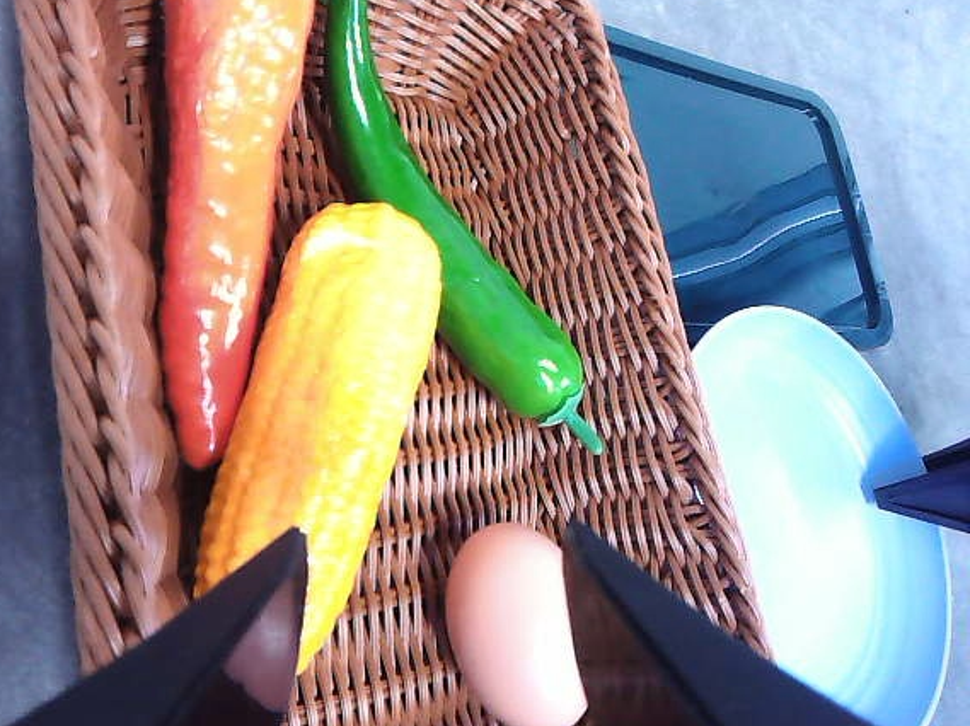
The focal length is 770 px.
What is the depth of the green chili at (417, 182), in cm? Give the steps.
Physical size ≈ 14.8 cm
Endpoints: (327, 12), (547, 424)
Size in the image = sqrt((547 - 327)^2 + (424 - 12)^2) = 467 px
Distance = focal length * physical size / size in the image = 770 * 14.8 / 467 = 24.4 cm
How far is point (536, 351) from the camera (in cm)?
25.3
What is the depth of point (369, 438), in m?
0.198
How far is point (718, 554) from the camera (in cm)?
25.4
